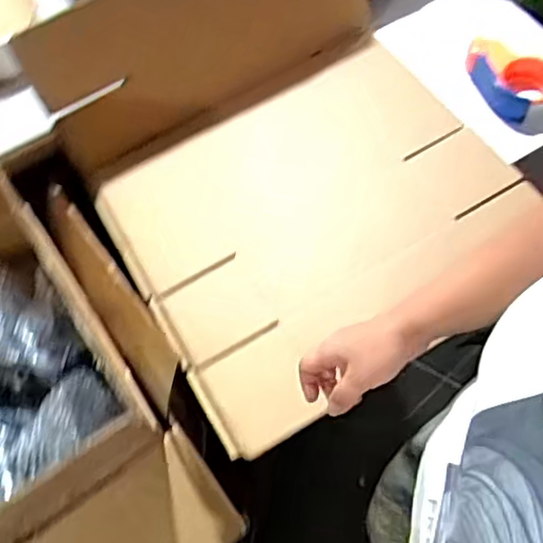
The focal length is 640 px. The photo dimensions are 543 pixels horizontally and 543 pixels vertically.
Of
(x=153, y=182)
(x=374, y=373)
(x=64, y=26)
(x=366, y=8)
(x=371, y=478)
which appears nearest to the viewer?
(x=374, y=373)

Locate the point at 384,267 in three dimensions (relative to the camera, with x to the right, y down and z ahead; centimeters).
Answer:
(13.7, -0.6, 78.9)

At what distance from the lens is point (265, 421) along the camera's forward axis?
719 mm

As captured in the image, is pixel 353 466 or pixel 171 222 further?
pixel 353 466

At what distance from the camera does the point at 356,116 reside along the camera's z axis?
2.841 feet

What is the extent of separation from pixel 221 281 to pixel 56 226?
0.292 m

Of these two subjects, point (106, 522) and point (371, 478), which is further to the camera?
point (371, 478)

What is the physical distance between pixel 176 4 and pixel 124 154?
0.769 ft

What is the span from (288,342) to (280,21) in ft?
1.509

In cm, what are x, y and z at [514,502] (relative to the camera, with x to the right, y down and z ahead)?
(11.8, 11.2, 32.8)

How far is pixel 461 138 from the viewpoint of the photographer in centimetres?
86.3

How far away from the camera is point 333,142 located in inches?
33.28

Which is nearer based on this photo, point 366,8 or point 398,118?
point 398,118

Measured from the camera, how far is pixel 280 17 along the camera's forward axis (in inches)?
35.02

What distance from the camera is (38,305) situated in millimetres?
819

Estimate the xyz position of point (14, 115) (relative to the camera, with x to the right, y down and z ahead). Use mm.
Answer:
(-350, -213, 848)

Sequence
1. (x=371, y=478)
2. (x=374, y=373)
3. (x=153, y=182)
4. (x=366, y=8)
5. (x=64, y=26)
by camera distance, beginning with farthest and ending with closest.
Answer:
(x=371, y=478), (x=366, y=8), (x=153, y=182), (x=64, y=26), (x=374, y=373)

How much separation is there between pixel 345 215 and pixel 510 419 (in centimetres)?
49.1

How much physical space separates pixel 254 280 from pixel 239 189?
132mm

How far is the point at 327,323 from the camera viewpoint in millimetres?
761

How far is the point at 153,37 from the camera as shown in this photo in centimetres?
82.8

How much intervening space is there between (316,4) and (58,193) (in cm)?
45.5

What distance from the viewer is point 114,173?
0.929 metres
